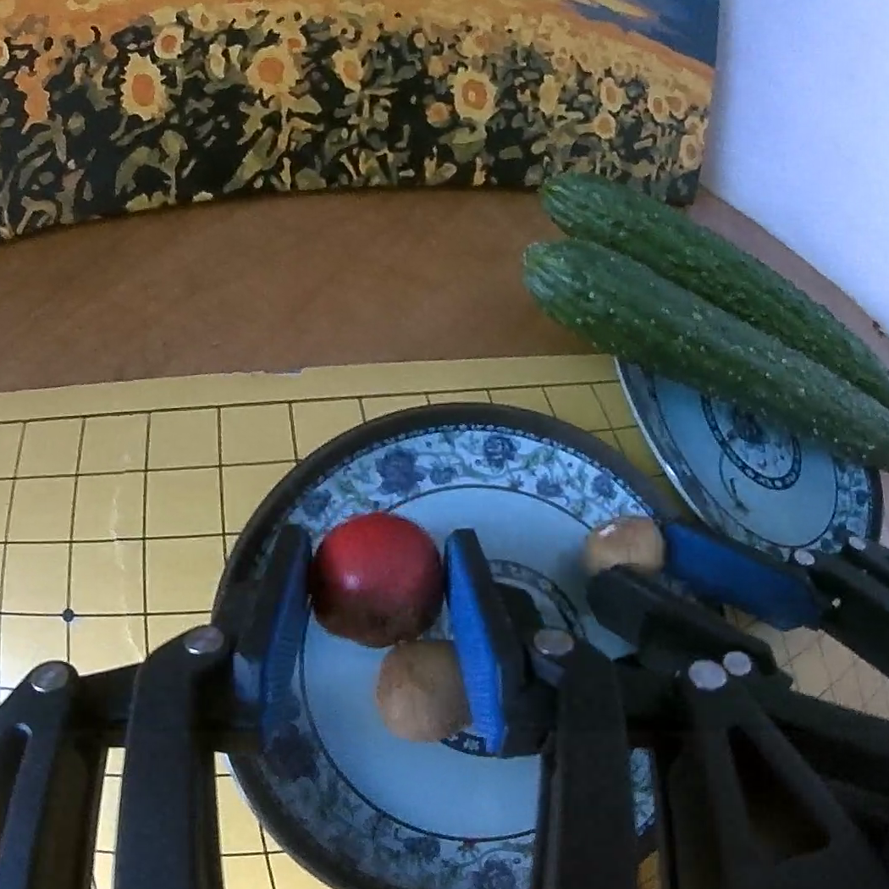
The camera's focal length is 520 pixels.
| the red fruit near 378,581_width (millimetres) | 30 |
| 3D distance between the sunflower painting near 223,12 and the red fruit near 378,581 (millimetres) | 245 |
| closer to camera (the sunflower painting vs the kiwi near 421,692) | kiwi |
| the red fruit near 378,581 z distance from camera (millimetres) | 106 |
